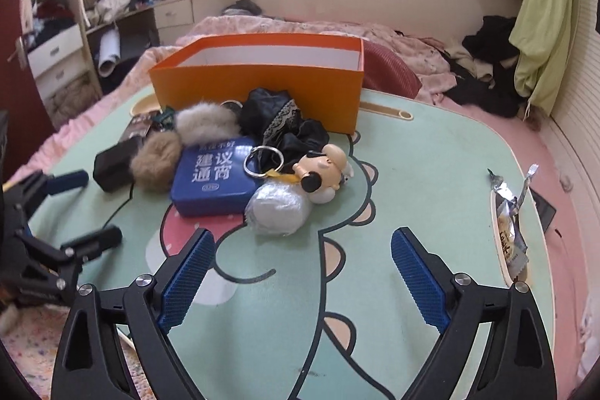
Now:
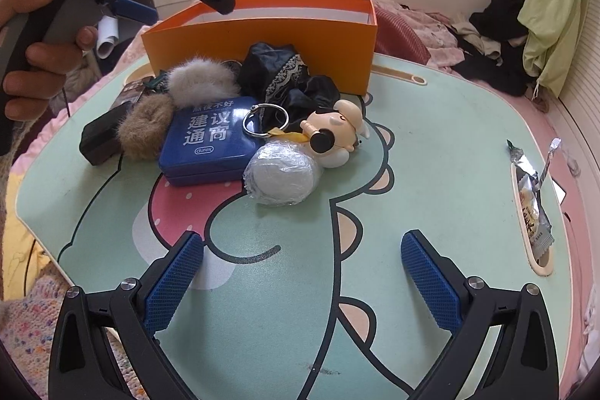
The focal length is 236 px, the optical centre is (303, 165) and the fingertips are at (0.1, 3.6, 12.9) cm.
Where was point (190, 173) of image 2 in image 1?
[198, 206]
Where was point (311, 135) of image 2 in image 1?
[302, 177]
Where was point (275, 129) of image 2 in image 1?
[272, 170]
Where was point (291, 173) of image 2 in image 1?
[284, 210]
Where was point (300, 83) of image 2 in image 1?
[294, 127]
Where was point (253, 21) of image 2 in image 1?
[252, 67]
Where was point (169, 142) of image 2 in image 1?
[178, 178]
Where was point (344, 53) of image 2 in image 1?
[334, 98]
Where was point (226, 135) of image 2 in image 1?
[229, 174]
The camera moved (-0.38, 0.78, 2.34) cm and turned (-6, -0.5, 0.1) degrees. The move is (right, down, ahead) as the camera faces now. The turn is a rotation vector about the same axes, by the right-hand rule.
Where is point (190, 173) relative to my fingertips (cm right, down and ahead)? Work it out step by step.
In image 1: (198, 206)
Lens distortion: small
Without the rotation = (198, 206) rotated by (6, 0.5, -0.1) degrees = (202, 181)
Disparity in x = 202 − 190 = 12 px
Pixels from centre = 202 − 303 = -101 px
Depth = (focal length × move right − pixels from centre × move ahead) ÷ disparity = (236 × (-0.38) − (-101) × 2.34) ÷ 12 = (-89.68 − (-236.34)) ÷ 12 = 146.66 ÷ 12 = 12.2 cm
Right of the camera ≈ -6.3 cm
Down from the camera ≈ 0.4 cm
Offset = (right, down, depth) − fingertips = (-6.3, 0.4, 12.2) − (0.1, 3.6, 12.9) = (-6.4, -3.2, -0.7) cm
Would the fingertips close on that exact spot? no
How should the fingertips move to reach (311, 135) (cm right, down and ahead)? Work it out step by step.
In image 1: (302, 177)
Lens distortion: small
Without the rotation = (302, 177) rotated by (6, 0.5, -0.1) degrees = (304, 152)
Disparity in y = 152 − 135 = 17 px
Pixels from centre = 152 − 165 = -13 px
Depth = (focal length × move down − pixels from centre × move ahead) ÷ disparity = (236 × 0.78 − (-13) × 2.34) ÷ 17 = (184.08 − (-30.42)) ÷ 17 = 214.5 ÷ 17 = 12.6 cm
Right of the camera = (x − centre x) × depth ÷ focal length = (311 − 303) × 12.6 ÷ 236 = 0.4 cm
Down from the camera = (y − centre y) × depth ÷ focal length = (135 − 165) × 12.6 ÷ 236 = -1.6 cm
Offset = (right, down, depth) − fingertips = (0.4, -1.6, 12.6) − (0.1, 3.6, 12.9) = (0.3, -5.2, -0.3) cm
Would the fingertips close on that exact spot? no
